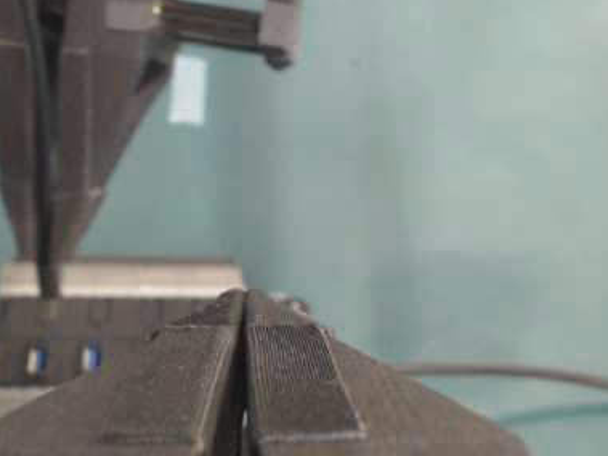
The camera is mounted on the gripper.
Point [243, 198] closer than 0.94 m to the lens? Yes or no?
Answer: Yes
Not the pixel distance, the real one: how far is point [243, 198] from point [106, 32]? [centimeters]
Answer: About 17.9 cm, straight-line.
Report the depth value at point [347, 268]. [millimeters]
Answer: Looks like 423 mm.
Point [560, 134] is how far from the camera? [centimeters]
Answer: 48.8 cm, roughly.
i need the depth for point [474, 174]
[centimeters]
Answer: About 46.6 cm.
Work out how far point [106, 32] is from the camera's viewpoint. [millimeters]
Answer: Its depth is about 273 mm.
